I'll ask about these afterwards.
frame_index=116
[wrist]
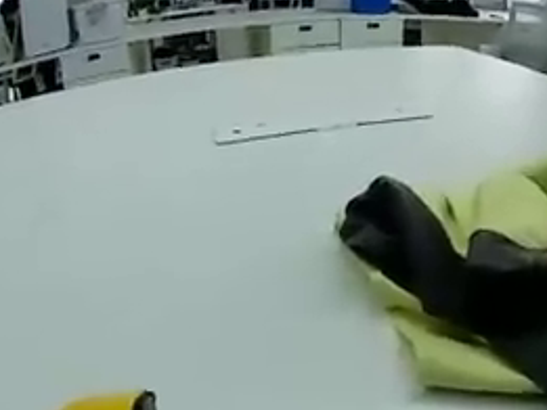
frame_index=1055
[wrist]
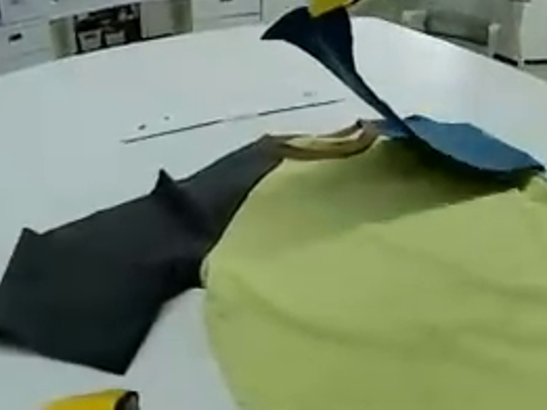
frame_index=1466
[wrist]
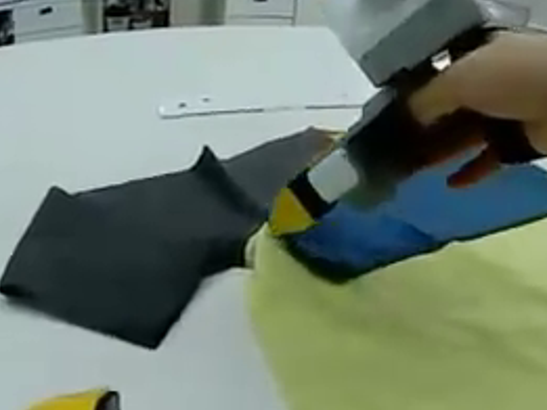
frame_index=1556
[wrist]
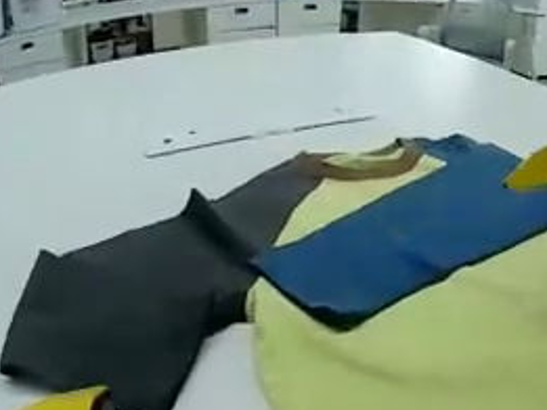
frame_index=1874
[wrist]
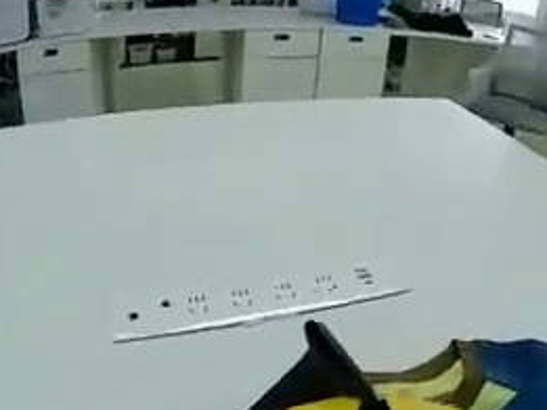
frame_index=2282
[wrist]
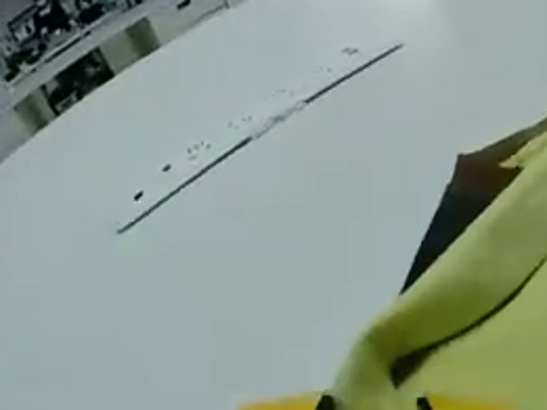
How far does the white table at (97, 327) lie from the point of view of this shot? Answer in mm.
247
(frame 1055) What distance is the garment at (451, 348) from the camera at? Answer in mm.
232
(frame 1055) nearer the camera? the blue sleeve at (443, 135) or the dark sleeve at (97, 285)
dark sleeve
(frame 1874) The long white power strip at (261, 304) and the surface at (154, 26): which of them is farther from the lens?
surface at (154, 26)
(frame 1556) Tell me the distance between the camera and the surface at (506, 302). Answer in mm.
257
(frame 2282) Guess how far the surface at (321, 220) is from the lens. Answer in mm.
233
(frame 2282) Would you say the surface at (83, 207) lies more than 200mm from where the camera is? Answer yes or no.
Yes
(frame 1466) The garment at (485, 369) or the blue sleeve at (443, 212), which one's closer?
garment
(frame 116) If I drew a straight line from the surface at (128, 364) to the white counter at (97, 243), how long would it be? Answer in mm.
155
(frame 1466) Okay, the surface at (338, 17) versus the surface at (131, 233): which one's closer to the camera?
surface at (338, 17)
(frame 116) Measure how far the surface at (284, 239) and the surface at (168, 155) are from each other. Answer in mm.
253
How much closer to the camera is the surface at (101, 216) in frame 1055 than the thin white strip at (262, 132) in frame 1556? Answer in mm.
145
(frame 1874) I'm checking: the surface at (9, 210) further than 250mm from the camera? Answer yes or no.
Yes
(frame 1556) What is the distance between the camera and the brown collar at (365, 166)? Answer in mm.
425
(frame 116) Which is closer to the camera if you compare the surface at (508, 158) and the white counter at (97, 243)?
white counter at (97, 243)
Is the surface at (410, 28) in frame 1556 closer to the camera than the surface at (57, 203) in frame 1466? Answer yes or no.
No
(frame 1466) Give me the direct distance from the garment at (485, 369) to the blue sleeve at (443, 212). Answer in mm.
160
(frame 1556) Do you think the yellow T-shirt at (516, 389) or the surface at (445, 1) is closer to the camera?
yellow T-shirt at (516, 389)
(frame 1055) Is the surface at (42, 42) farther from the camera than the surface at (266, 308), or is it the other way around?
surface at (42, 42)
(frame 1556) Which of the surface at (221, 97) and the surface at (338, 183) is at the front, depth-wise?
surface at (338, 183)
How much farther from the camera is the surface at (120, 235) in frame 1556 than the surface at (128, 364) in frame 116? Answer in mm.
113
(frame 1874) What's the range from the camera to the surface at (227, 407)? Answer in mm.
306
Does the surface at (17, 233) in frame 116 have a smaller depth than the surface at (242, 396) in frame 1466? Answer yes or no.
No
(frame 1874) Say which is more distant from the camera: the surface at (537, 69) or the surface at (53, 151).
surface at (537, 69)
